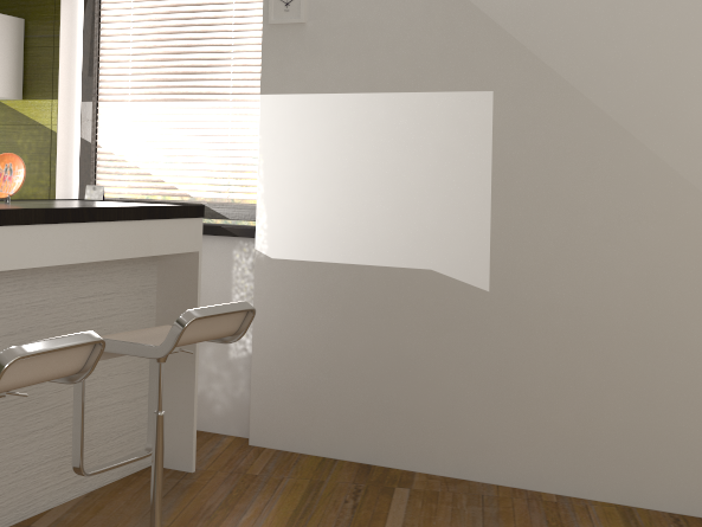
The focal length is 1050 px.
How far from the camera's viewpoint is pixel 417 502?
13.9 ft

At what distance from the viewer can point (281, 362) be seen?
487 centimetres

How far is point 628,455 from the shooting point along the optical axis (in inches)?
171

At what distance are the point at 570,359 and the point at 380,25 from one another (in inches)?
64.3

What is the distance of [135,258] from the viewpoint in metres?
4.31

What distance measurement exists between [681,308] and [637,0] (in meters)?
1.22

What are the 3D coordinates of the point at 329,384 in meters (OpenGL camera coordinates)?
(-0.10, -0.54, -4.79)

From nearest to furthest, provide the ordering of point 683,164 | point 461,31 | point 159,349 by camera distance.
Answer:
point 159,349 → point 683,164 → point 461,31

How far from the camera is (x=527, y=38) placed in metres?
4.37

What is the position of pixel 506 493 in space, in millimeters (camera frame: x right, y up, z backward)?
(628, -934, -4421)

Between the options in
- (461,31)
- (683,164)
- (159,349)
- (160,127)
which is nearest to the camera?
(159,349)

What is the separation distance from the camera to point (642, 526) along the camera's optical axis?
4.10 m

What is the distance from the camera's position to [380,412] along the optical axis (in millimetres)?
4711

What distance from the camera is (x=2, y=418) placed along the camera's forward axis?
3.60 meters

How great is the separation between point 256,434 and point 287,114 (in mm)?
1498

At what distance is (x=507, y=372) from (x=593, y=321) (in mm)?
419

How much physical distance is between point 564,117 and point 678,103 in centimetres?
44

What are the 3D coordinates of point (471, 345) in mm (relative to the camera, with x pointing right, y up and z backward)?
(507, -343, -4537)

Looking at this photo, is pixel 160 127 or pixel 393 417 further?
pixel 160 127

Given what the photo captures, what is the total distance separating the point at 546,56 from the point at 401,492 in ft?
6.14

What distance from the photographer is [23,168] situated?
3.92 meters

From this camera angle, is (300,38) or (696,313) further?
(300,38)

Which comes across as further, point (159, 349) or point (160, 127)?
point (160, 127)
